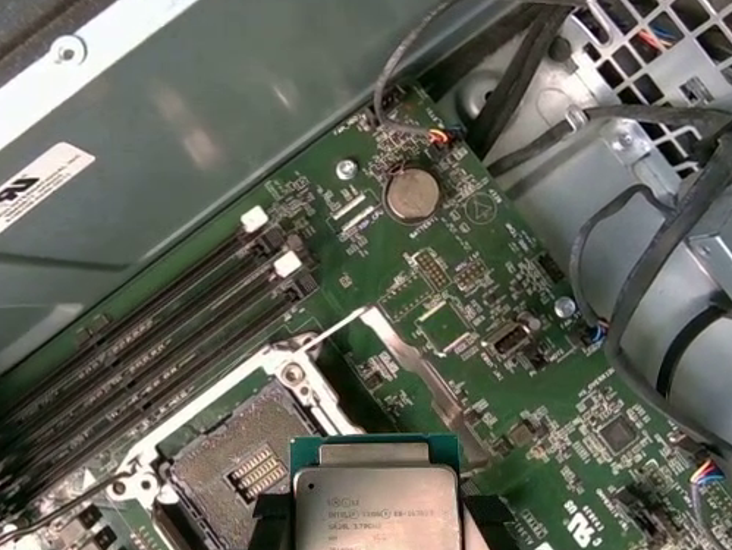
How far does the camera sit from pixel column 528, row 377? 0.230 m
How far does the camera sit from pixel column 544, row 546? 0.228 m
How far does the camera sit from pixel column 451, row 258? 0.230 m
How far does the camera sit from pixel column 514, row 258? 0.231 m
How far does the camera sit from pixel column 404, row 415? 0.227 m
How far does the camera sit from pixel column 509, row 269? 0.230 m
